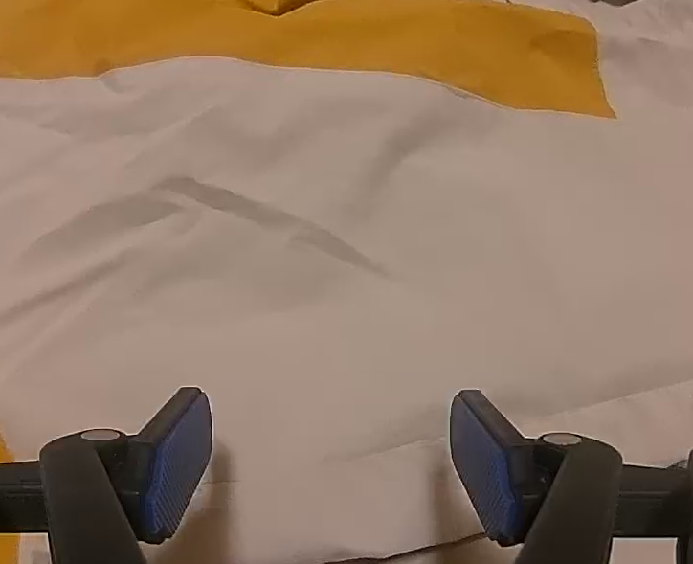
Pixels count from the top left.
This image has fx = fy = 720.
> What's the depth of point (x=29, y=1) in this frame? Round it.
The depth is 30 cm.
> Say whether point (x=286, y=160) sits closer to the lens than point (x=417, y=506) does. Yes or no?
no
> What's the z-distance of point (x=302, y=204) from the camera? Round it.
Depth: 26 cm.
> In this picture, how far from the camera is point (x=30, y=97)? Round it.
The camera is 26 cm from point (x=30, y=97).
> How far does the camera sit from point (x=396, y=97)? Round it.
The depth is 27 cm.
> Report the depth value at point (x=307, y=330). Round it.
Estimated at 24 cm.
